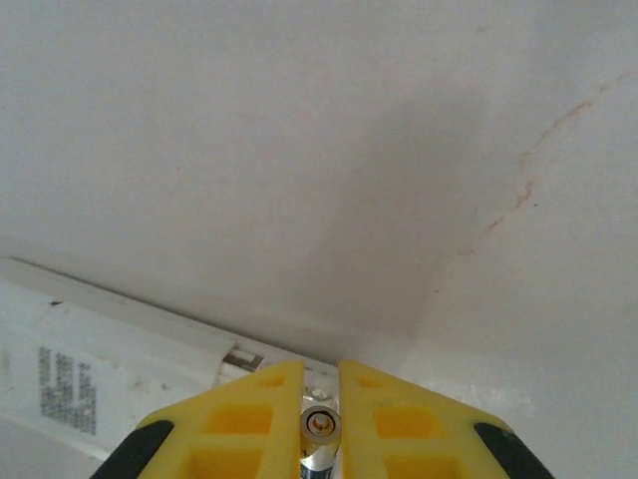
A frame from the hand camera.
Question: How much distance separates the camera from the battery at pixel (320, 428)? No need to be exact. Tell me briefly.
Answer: Looks like 3 inches.

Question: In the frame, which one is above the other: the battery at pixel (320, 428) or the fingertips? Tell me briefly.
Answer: In the frame, the fingertips are above the battery at pixel (320, 428).

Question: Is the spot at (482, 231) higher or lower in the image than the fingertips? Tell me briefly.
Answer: The spot at (482, 231) is higher in the image.

